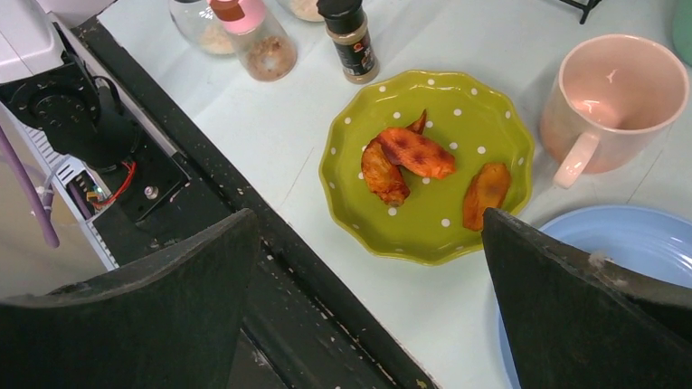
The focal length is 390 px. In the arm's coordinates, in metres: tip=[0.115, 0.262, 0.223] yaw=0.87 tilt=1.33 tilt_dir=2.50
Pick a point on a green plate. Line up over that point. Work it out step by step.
Green plate: at (417, 232)
Spot straight below the gripper: (423, 295)
Error right in the image ≈ -0.002 m
Error up in the image ≈ 0.052 m
Image right, in the arm's axes = (cos(yaw), sin(yaw)) = (cos(0.87), sin(0.87)) = (0.645, 0.764)
Image up, in the arm's axes = (-sin(yaw), cos(yaw)) = (-0.764, 0.645)
Move = error right × image right + error up × image up = -0.002 × (0.645, 0.764) + 0.052 × (-0.764, 0.645) = (-0.041, 0.032) m
Target = tip + move = (0.115, 0.262) + (-0.041, 0.032) = (0.074, 0.294) m
Distance to move = √((-0.041)² + 0.032²) = 0.052 m
Lined up before the move (within 0.02 m)? 0.052 ≥ 0.02, so no
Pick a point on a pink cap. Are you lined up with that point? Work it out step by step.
Pink cap: at (236, 4)
Spot straight below the gripper: (423, 295)
Error right in the image ≈ -0.150 m
Error up in the image ≈ 0.249 m
Image right, in the arm's axes = (cos(yaw), sin(yaw)) = (cos(0.87), sin(0.87)) = (0.645, 0.764)
Image up, in the arm's axes = (-sin(yaw), cos(yaw)) = (-0.764, 0.645)
Move = error right × image right + error up × image up = -0.150 × (0.645, 0.764) + 0.249 × (-0.764, 0.645) = (-0.287, 0.046) m
Target = tip + move = (0.115, 0.262) + (-0.287, 0.046) = (-0.172, 0.308) m
Distance to move = √((-0.287)² + 0.046²) = 0.291 m
Lined up (within 0.02 m)? 0.291 ≥ 0.02, so no
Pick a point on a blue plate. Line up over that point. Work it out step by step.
Blue plate: at (651, 241)
Spot straight below the gripper: (423, 295)
Error right in the image ≈ 0.184 m
Error up in the image ≈ 0.035 m
Image right, in the arm's axes = (cos(yaw), sin(yaw)) = (cos(0.87), sin(0.87)) = (0.645, 0.764)
Image up, in the arm's axes = (-sin(yaw), cos(yaw)) = (-0.764, 0.645)
Move = error right × image right + error up × image up = 0.184 × (0.645, 0.764) + 0.035 × (-0.764, 0.645) = (0.092, 0.163) m
Target = tip + move = (0.115, 0.262) + (0.092, 0.163) = (0.207, 0.425) m
Distance to move = √(0.092² + 0.163²) = 0.187 m
Lined up before the move (within 0.02 m)? 0.187 ≥ 0.02, so no
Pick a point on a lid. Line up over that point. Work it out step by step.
Lid: at (340, 2)
Spot straight below the gripper: (423, 295)
Error right in the image ≈ -0.050 m
Error up in the image ≈ 0.234 m
Image right, in the arm's axes = (cos(yaw), sin(yaw)) = (cos(0.87), sin(0.87)) = (0.645, 0.764)
Image up, in the arm's axes = (-sin(yaw), cos(yaw)) = (-0.764, 0.645)
Move = error right × image right + error up × image up = -0.050 × (0.645, 0.764) + 0.234 × (-0.764, 0.645) = (-0.211, 0.113) m
Target = tip + move = (0.115, 0.262) + (-0.211, 0.113) = (-0.096, 0.375) m
Distance to move = √((-0.211)² + 0.113²) = 0.239 m
Lined up before the move (within 0.02 m)? 0.239 ≥ 0.02, so no
